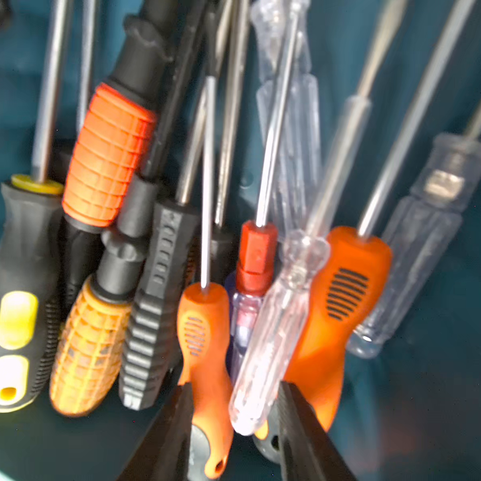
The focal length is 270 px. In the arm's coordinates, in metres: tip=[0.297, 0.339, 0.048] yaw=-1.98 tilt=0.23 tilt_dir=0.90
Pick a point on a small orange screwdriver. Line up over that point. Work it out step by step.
Small orange screwdriver: at (202, 333)
Where the gripper would land: (239, 397)
Gap right in the picture ~ -0.013 m
Gap up in the picture ~ 0.024 m
Picture right, in the arm's axes = (cos(yaw), sin(yaw)) = (cos(-1.98), sin(-1.98)) = (-0.398, -0.917)
Picture up, in the arm's axes = (-sin(yaw), cos(yaw)) = (0.917, -0.398)
Move = gap right * picture right + gap up * picture up = -0.013 * (-0.398, -0.917) + 0.024 * (0.917, -0.398) = (0.027, 0.002) m
Goal = tip + move = (0.297, 0.339) + (0.027, 0.002) = (0.324, 0.341) m
Distance to move = sqrt(0.027**2 + 0.002**2) = 0.027 m
Lined up already (within 0.02 m)? 0.027 >= 0.02, so no
